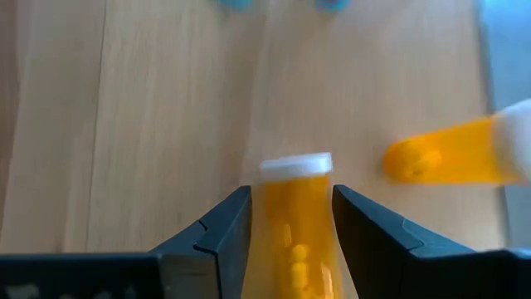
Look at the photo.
If the picture were mirrored vertically, on which side of the orange bottle located at <476, 152> would the white cap located at <290, 167> show up, left or right?
left
Which sideways nudge to the orange bottle located at <476, 152> is the risky one with the white cap located at <290, 167> nearby, left or right from the camera's view?
left
